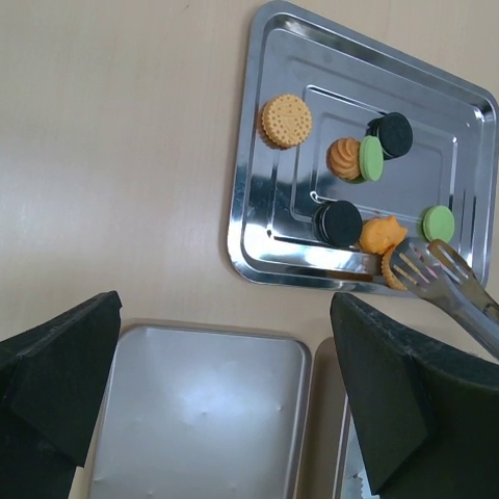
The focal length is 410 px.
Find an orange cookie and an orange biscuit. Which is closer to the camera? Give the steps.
Orange cookie: at (285, 114), depth ≈ 36.7 cm
Orange biscuit: at (382, 233), depth ≈ 41.6 cm
Depths: 36.7 < 41.6
Closer: orange cookie
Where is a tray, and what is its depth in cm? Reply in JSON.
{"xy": [352, 78], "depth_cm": 41.6}
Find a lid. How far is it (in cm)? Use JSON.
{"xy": [204, 415], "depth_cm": 35.0}
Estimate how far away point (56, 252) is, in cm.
30.1
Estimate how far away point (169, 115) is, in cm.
33.6
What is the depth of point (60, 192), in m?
0.301
